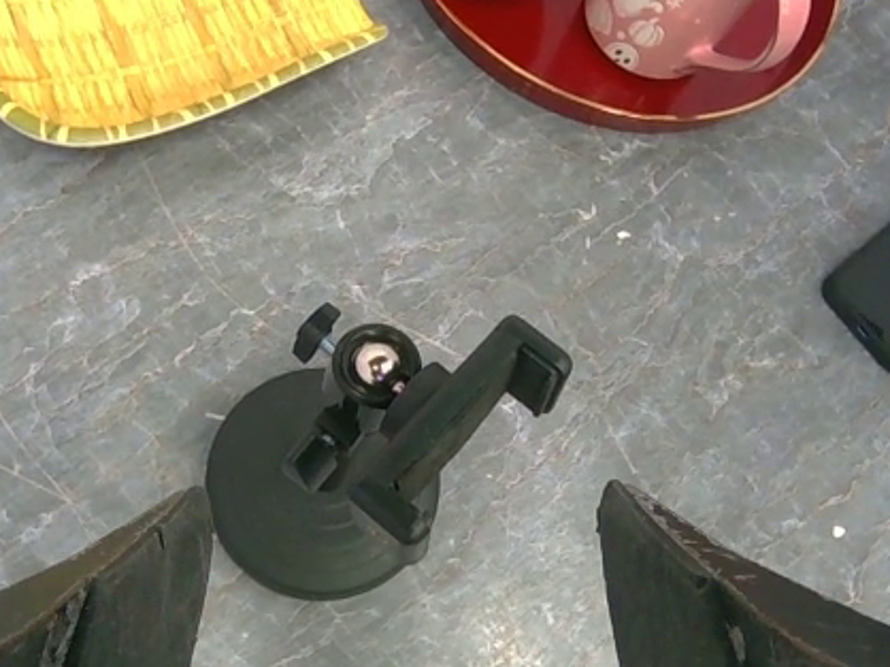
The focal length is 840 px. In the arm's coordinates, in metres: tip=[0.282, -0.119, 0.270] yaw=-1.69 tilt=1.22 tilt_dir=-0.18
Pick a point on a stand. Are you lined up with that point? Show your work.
Stand: pixel (328, 457)
Going straight down, the gripper lands at: (322, 621)
Offset right in the image ≈ -0.008 m
Offset up in the image ≈ 0.039 m
Image right, in the arm's axes = (cos(yaw), sin(yaw)) = (cos(-1.69), sin(-1.69)) = (-0.119, -0.993)
Image up, in the arm's axes = (-sin(yaw), cos(yaw)) = (0.993, -0.119)
Move = offset right × image right + offset up × image up = -0.008 × (-0.119, -0.993) + 0.039 × (0.993, -0.119) = (0.040, 0.003) m
Target = tip + move = (0.282, -0.119) + (0.040, 0.003) = (0.322, -0.116) m
Distance to move = √(0.040² + 0.003²) = 0.040 m
Lined up (within 0.02 m)? 0.040 ≥ 0.02, so no
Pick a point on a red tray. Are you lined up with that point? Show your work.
Red tray: pixel (526, 37)
Going straight down, the gripper lands at: (322, 621)
Offset right in the image ≈ 0.112 m
Offset up in the image ≈ 0.342 m
Image right, in the arm's axes = (cos(yaw), sin(yaw)) = (cos(-1.69), sin(-1.69)) = (-0.119, -0.993)
Image up, in the arm's axes = (-sin(yaw), cos(yaw)) = (0.993, -0.119)
Move = offset right × image right + offset up × image up = 0.112 × (-0.119, -0.993) + 0.342 × (0.993, -0.119) = (0.326, -0.152) m
Target = tip + move = (0.282, -0.119) + (0.326, -0.152) = (0.608, -0.271) m
Distance to move = √(0.326² + (-0.152)²) = 0.360 m
Lined up (within 0.02 m)? 0.360 ≥ 0.02, so no
